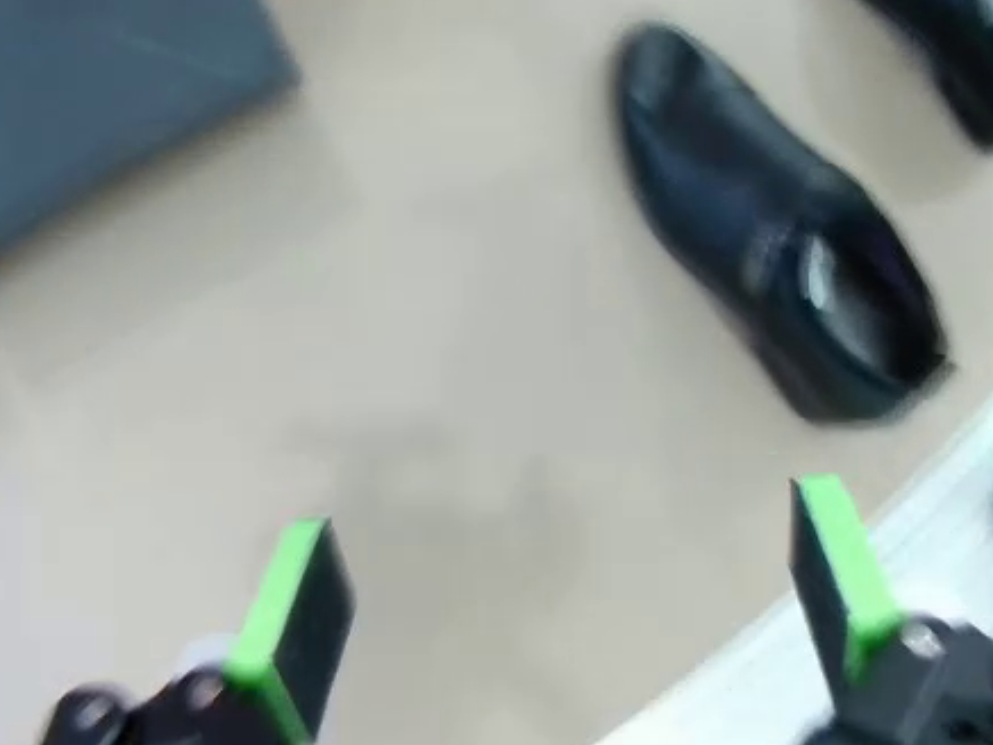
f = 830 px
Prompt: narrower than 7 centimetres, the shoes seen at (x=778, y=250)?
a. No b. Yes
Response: a

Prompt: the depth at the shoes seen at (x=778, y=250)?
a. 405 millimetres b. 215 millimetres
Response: a

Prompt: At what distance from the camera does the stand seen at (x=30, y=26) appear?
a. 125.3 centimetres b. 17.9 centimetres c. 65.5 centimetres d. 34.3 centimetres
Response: d

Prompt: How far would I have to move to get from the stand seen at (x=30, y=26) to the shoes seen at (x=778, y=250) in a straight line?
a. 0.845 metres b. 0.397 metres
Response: b

